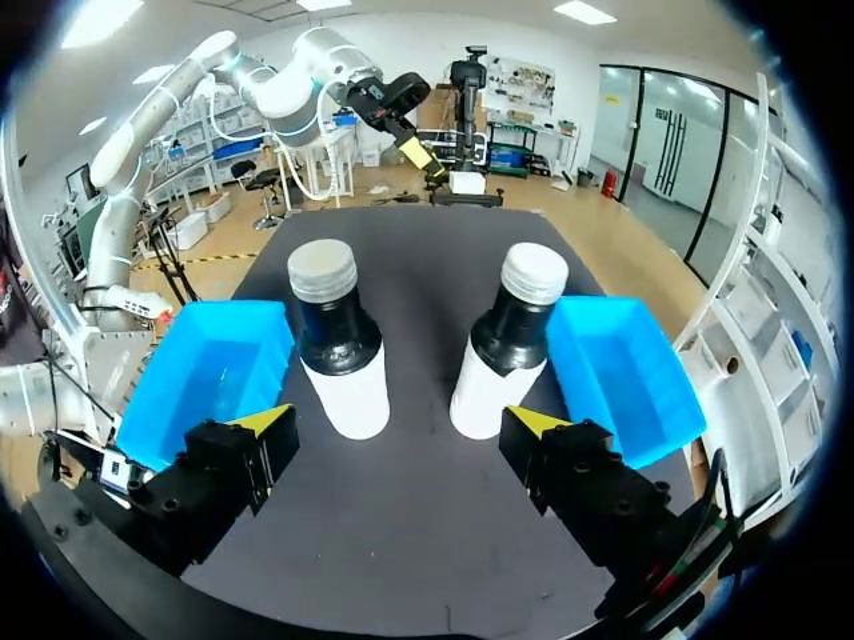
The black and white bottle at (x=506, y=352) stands 197 mm high.
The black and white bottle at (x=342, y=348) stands 196 mm high.
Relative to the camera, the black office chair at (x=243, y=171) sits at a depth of 1998 mm.
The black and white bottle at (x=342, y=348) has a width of 59 mm.
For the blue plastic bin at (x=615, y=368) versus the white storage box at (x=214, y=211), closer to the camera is the blue plastic bin.
